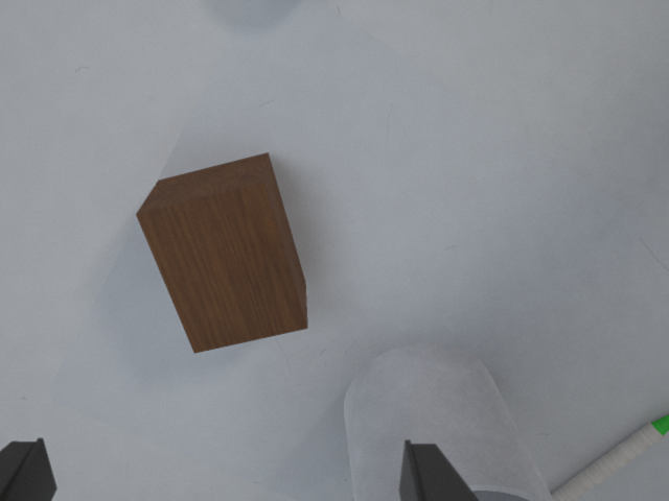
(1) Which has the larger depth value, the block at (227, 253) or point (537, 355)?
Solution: point (537, 355)
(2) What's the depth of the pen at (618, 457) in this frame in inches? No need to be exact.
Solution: 12 inches
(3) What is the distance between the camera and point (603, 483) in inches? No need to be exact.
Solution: 13 inches
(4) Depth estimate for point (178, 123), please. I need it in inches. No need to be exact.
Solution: 9 inches
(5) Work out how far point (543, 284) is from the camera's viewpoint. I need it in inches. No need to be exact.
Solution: 11 inches
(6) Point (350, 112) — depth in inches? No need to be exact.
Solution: 9 inches
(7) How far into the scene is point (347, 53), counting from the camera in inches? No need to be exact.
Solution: 9 inches
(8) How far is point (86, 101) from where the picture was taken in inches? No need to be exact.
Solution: 9 inches
